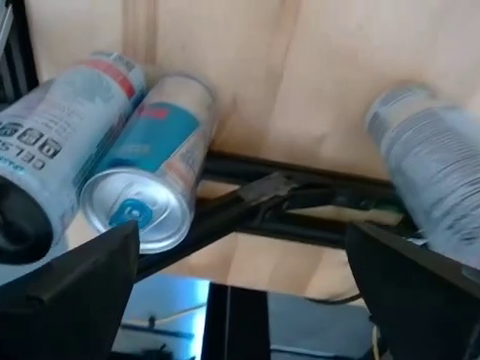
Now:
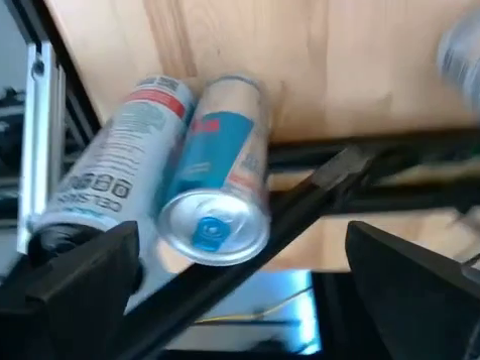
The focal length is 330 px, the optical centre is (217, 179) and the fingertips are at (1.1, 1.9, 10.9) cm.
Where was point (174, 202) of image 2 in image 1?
[103, 175]
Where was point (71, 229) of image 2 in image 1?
out of view
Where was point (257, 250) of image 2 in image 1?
[173, 244]
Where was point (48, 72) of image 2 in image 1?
out of view
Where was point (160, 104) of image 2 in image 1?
[112, 79]
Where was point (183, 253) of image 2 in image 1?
[96, 231]
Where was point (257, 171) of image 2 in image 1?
[192, 168]
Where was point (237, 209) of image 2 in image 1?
[165, 197]
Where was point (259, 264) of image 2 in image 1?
[169, 262]
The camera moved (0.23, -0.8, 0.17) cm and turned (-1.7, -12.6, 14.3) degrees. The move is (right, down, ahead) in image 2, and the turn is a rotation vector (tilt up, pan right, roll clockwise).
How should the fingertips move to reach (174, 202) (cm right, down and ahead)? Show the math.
Match in image 1: (103, 175)
Lens distortion: small
Without the rotation = (103, 175) rotated by (1.7, 12.6, -14.3) degrees = (180, 184)
Shift in y = 184 - 202 = -18 px
Pixels from centre = 184 - 179 = 5 px
Depth = (focal length * move down - pixels from centre * move ahead) / shift = (330 * (-0.8) - 5 * 0.17) / (-18) = (-264 - 0.85) / (-18) = -264.85 / (-18) = 14.7 cm
Right of the camera = (x - centre x) * depth / focal length = (174 - 217) * 14.7 / 330 = -1.9 cm
Down from the camera = (y - centre y) * depth / focal length = (202 - 179) * 14.7 / 330 = 1.0 cm
Offset = (right, down, depth) - fingertips = (-1.9, 1.0, 14.7) - (1.1, 1.9, 10.9) = (-3.0, -0.9, 3.8) cm
Is that point where the fingertips would close? no
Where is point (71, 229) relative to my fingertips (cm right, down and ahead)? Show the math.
Match in image 1: out of view, so can't triangulate
Depth by eye ≈ 13.9 cm
Right of the camera = (x - centre x) * depth / focal length = (71 - 217) * 13.9 / 330 = -6.1 cm
Down from the camera = (y - centre y) * depth / focal length = (229 - 179) * 13.9 / 330 = 2.1 cm
Offset = (right, down, depth) - fingertips = (-6.1, 2.1, 13.9) - (1.1, 1.9, 10.9) = (-7.2, 0.2, 3.0) cm
Is that point where the fingertips would close? no
